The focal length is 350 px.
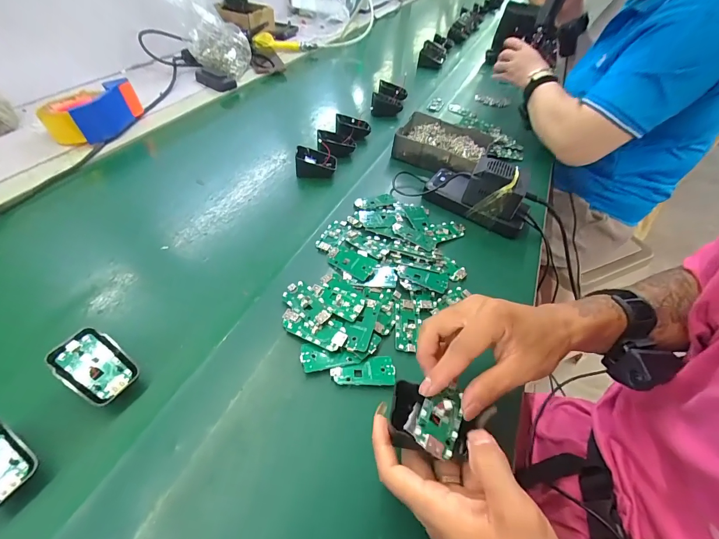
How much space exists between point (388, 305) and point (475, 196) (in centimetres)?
22.5

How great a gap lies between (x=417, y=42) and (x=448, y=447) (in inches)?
58.63

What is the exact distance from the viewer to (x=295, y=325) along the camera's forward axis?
368 millimetres

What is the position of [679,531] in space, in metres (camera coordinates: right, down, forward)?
(0.268, 0.219, 0.301)

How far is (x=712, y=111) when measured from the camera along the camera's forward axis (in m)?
0.595

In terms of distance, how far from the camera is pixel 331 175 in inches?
22.84

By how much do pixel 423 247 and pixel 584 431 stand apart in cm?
29.2

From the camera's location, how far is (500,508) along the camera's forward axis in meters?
0.202

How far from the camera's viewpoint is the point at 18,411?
0.341 metres

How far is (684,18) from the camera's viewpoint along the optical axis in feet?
1.778

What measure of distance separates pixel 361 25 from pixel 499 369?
4.859ft

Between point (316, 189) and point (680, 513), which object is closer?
point (680, 513)

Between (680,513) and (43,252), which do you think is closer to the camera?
(680,513)

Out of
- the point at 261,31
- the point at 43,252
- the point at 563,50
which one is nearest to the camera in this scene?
the point at 43,252

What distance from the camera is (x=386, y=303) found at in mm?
410

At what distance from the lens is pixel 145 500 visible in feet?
0.865

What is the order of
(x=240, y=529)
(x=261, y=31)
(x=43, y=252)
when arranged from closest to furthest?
(x=240, y=529) → (x=43, y=252) → (x=261, y=31)

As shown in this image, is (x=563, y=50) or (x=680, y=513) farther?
(x=563, y=50)

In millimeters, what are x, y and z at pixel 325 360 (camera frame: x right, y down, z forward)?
(-34, 90, 346)

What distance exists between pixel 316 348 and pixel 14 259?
1.414 feet

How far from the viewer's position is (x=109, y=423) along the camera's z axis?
30.4 cm

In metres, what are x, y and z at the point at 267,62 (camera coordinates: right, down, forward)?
(-0.277, -0.623, 1.028)

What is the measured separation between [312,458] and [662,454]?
12.46 inches
